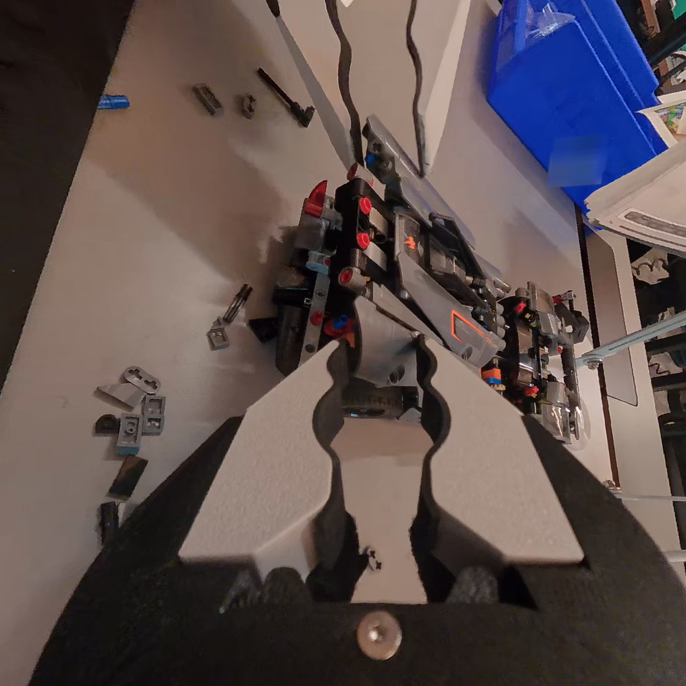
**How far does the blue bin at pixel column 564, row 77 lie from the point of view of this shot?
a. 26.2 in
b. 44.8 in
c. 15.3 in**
c.

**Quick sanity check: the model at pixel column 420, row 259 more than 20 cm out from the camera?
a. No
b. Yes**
a.

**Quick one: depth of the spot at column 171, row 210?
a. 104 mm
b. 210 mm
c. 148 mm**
b.

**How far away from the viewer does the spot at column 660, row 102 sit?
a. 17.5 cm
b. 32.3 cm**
b.

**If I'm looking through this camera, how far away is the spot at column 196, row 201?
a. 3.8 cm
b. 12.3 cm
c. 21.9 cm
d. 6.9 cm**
c.

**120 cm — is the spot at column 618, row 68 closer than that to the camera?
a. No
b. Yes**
b.

